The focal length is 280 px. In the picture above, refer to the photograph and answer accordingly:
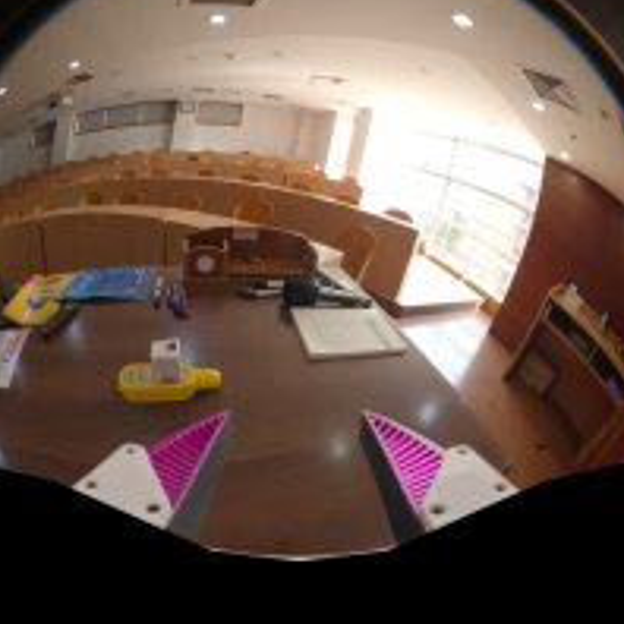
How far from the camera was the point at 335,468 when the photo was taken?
36.3 centimetres

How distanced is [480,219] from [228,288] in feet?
14.252

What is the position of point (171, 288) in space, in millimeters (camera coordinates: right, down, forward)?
(-373, -63, 669)

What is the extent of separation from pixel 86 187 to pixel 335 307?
13.010 feet

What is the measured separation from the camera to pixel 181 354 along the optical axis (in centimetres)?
49.5

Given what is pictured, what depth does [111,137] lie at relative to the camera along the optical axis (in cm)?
435.2

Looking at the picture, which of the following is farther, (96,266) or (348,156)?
(348,156)

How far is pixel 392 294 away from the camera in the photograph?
2.891m

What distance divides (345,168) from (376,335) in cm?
584.6

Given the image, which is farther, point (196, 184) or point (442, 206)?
point (442, 206)

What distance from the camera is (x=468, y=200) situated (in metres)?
3.752

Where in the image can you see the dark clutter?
[319, 285]

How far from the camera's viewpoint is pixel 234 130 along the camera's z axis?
18.225 feet

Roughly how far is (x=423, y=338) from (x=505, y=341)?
128.3cm

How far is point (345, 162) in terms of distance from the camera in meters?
5.899

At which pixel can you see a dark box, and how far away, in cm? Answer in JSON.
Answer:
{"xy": [250, 256], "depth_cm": 86.1}

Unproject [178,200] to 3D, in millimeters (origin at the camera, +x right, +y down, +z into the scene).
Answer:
(-1462, -1237, 2600)

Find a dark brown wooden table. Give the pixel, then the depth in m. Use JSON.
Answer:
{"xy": [294, 401], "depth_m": 0.462}

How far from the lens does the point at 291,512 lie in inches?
11.41

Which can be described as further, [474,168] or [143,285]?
[474,168]
